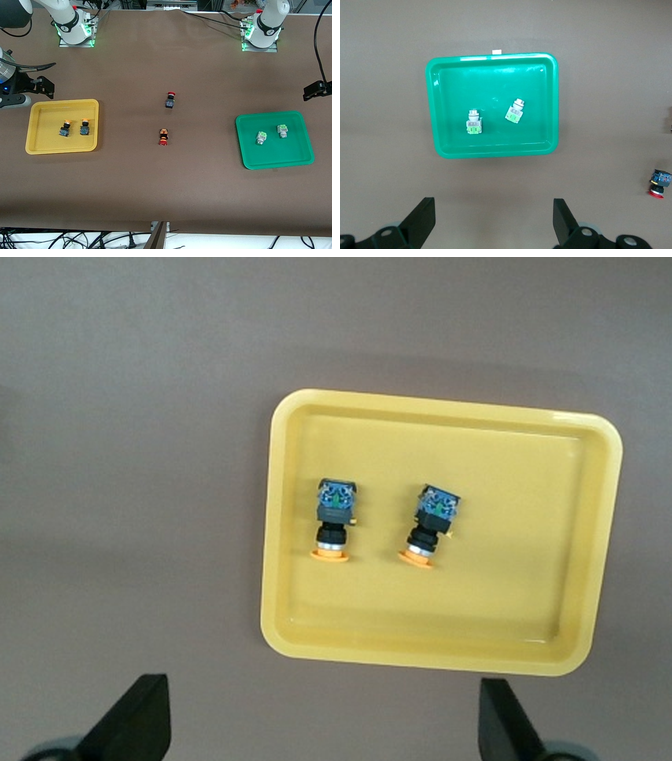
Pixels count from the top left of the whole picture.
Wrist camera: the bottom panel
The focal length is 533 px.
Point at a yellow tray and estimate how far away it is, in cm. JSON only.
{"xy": [526, 565], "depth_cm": 54.7}
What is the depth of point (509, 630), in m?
0.558
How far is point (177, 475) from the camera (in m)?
0.530
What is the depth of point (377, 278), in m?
0.501
